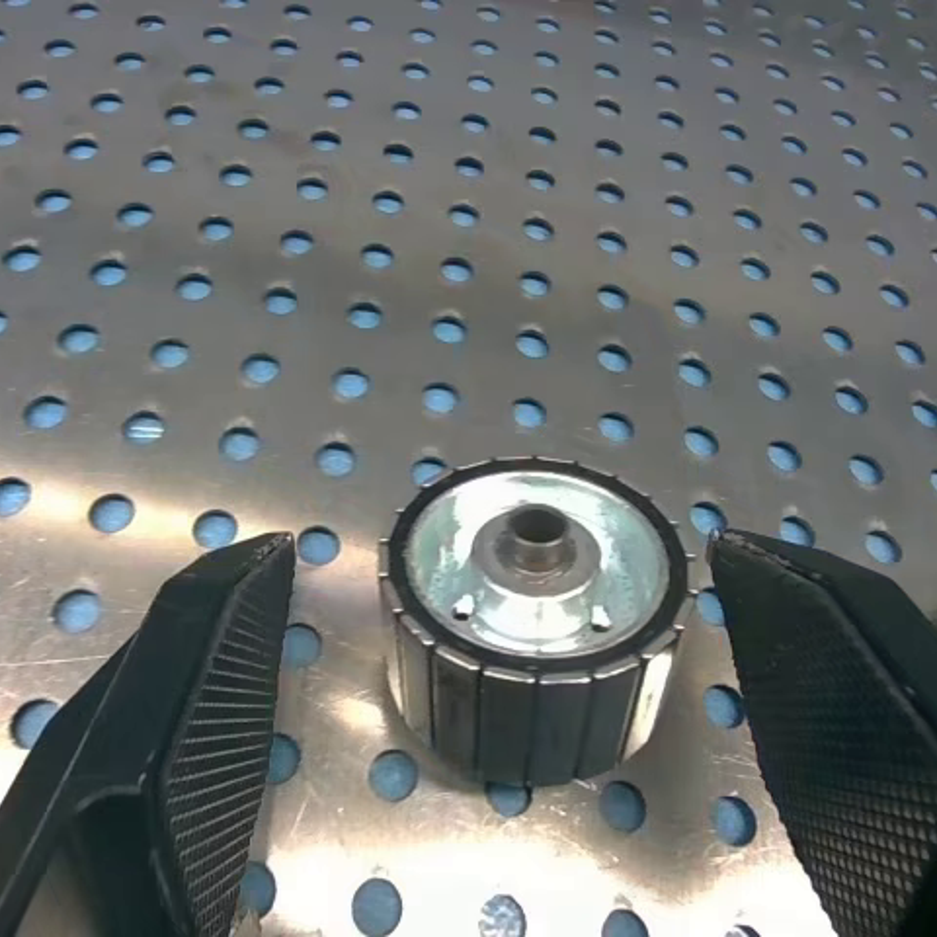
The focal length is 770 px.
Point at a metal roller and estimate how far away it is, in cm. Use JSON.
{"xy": [531, 574], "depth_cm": 9.8}
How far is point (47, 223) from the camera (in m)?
0.152
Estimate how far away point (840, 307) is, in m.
0.165
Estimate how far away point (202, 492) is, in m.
0.125
